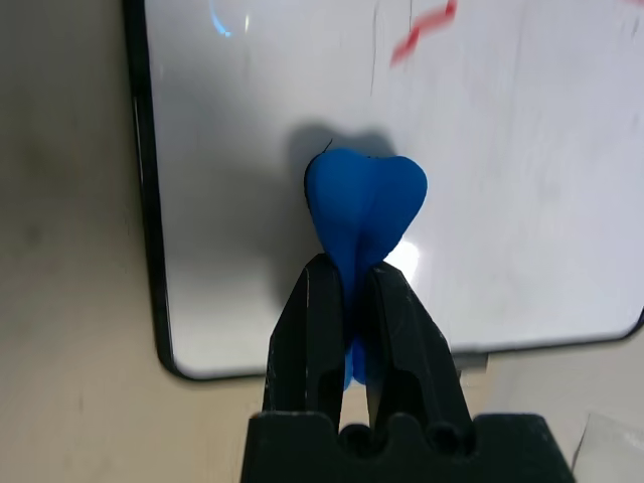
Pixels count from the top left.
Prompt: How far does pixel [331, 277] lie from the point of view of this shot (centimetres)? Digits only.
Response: 10.5

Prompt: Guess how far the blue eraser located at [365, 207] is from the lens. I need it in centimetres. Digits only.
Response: 11.1

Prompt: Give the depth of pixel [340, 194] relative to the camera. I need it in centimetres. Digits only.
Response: 11.0

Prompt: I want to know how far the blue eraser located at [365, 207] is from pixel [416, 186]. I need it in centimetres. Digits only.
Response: 1.6

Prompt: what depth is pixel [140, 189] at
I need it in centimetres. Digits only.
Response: 11.0

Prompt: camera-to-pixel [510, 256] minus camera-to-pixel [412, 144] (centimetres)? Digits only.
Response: 2.2

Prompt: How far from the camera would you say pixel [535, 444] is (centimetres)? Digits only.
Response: 6.0

